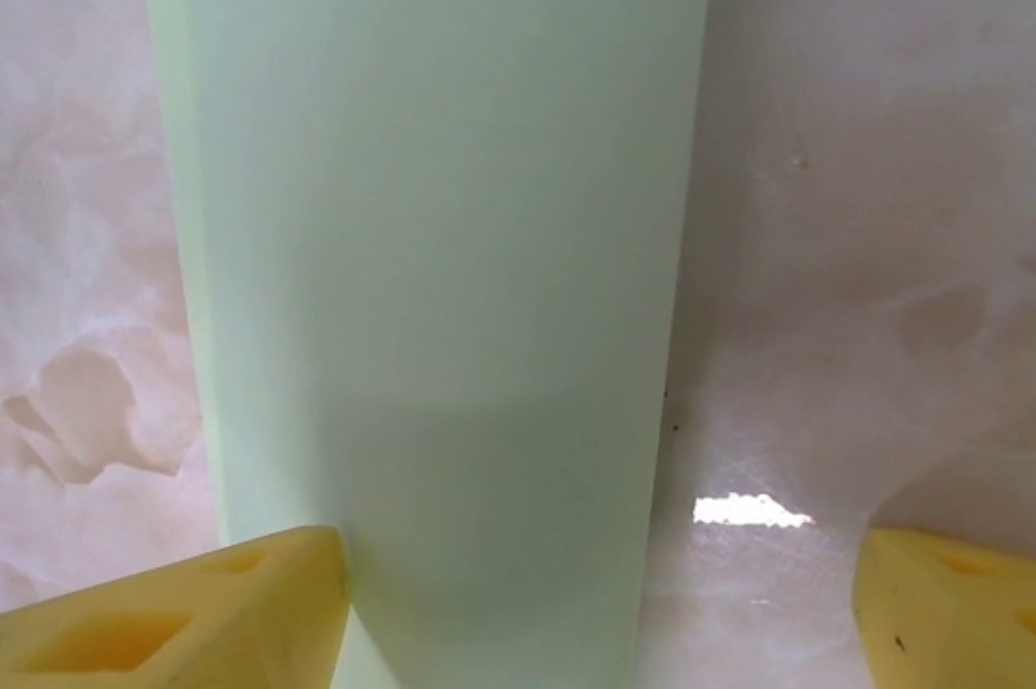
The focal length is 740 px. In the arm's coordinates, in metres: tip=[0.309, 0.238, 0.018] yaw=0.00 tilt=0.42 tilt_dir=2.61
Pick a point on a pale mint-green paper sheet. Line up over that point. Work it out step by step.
Pale mint-green paper sheet: pixel (426, 30)
Where the gripper would land: (631, 518)
Gap right in the picture: about -0.026 m
Gap up in the picture: about 0.065 m
Picture right, in the arm's axes = (cos(yaw), sin(yaw)) = (cos(0.00), sin(0.00)) = (1.000, 0.000)
Picture up, in the arm's axes = (-sin(yaw), cos(yaw)) = (0.000, 1.000)
Move = gap right * picture right + gap up * picture up = -0.026 * (1.000, 0.000) + 0.065 * (0.000, 1.000) = (-0.026, 0.065) m
Target = tip + move = (0.309, 0.238) + (-0.026, 0.065) = (0.283, 0.303) m
Length of the move = sqrt((-0.026)^2 + 0.065^2) = 0.070 m
Already lined up (within 0.02 m)? 0.070 >= 0.02, so no
